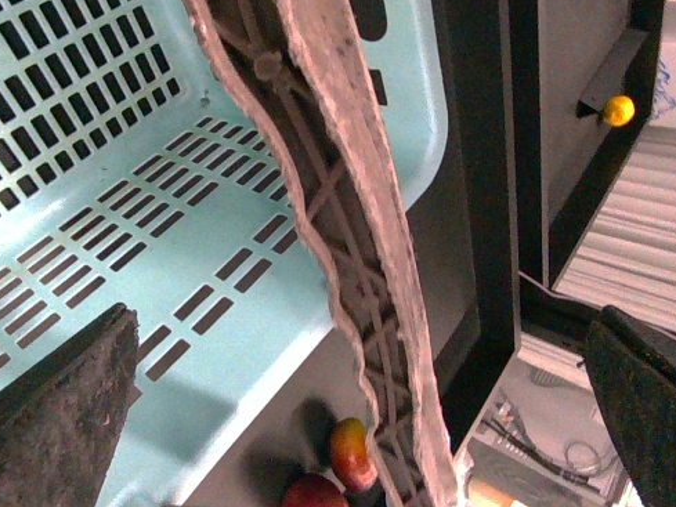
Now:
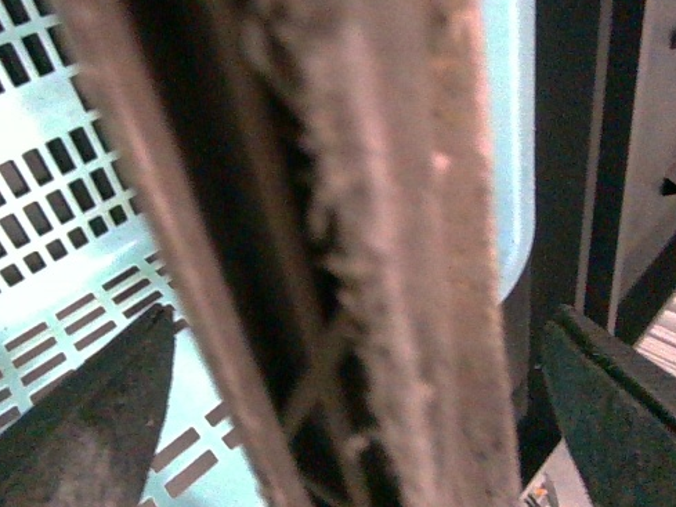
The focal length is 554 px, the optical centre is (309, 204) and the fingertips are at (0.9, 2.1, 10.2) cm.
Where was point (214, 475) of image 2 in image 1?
[190, 356]
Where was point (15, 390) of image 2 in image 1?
out of view
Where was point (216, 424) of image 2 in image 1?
[184, 319]
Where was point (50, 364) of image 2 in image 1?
[19, 300]
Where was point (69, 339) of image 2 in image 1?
[34, 276]
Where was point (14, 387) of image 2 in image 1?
out of view
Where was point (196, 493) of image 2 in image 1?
[176, 372]
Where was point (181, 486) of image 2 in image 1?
[161, 370]
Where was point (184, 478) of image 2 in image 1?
[162, 363]
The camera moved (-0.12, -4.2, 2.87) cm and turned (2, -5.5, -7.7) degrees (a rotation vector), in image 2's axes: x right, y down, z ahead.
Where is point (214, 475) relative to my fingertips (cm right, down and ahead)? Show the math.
Match in image 1: (190, 356)
Lens distortion: small
Corrected for the turn = (190, 356) rotated by (-2, 5.5, 7.7) degrees = (223, 360)
Shift in y = 360 - 475 = -115 px
Pixels from centre = 360 - 204 = 156 px
Depth = (focal length * move down - pixels from centre * move ahead) / shift = (554 * (-4.2) - 156 * 2.87) / (-115) = (-2326.8 - 447.72) / (-115) = -2774.52 / (-115) = 24.1 cm
Right of the camera ~ -4.2 cm
Down from the camera ~ 12.0 cm
From the fingertips = (right, down, depth) - fingertips = (-4.2, 12.0, 24.1) - (0.9, 2.1, 10.2) = (-5.1, 9.9, 13.9) cm
Would closing now pinch that exact spot? no
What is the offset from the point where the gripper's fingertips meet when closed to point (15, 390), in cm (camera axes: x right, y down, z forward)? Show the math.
Match in image 1: out of view, so can't triangulate
Estimated depth ~ 29.2 cm
Right of the camera = (x - centre x) * depth / focal length = (15 - 309) * 29.2 / 554 = -15.5 cm
Down from the camera = (y - centre y) * depth / focal length = (390 - 204) * 29.2 / 554 = 9.8 cm
From the fingertips = (right, down, depth) - fingertips = (-15.5, 9.8, 29.2) - (0.9, 2.1, 10.2) = (-16.4, 7.7, 19.0) cm
Would closing now pinch that exact spot? no
